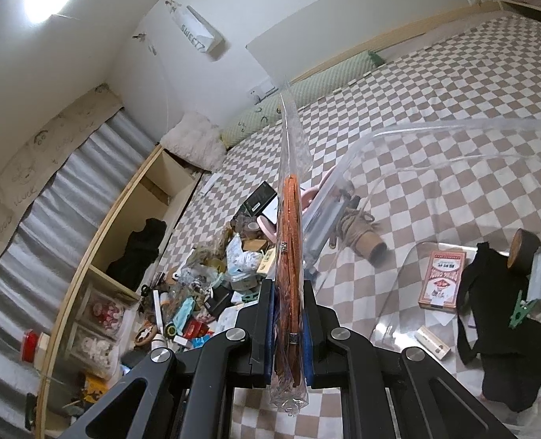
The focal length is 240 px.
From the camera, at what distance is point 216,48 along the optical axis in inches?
39.72

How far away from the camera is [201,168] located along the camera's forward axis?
1228mm

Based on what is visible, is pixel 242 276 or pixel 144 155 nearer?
pixel 242 276

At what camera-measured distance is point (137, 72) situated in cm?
112.0

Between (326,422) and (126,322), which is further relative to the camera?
(126,322)

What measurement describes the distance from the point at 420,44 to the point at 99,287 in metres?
1.684

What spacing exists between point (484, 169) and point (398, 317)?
12.54 inches

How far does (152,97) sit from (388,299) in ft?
5.177

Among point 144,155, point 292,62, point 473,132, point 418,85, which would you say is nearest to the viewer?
point 473,132

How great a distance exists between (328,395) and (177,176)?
124.2cm

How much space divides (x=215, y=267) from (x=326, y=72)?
0.964m

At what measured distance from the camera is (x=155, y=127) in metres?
1.422

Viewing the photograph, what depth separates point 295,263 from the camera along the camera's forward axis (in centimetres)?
10.4

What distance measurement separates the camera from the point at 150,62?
1075 mm

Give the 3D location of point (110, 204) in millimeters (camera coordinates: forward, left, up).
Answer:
(1115, 863, 83)

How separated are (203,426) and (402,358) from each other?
59mm

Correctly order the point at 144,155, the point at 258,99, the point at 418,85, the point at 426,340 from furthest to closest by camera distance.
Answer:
the point at 144,155
the point at 258,99
the point at 418,85
the point at 426,340

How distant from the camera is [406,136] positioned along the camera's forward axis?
0.235 m

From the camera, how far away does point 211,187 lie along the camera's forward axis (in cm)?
110.9

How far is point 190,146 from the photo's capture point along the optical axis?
115.3cm

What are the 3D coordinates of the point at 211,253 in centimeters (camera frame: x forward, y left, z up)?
(65.2, 16.2, -9.1)

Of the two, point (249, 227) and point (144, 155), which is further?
point (144, 155)

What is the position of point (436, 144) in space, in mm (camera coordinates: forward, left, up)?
(216, -181, 84)
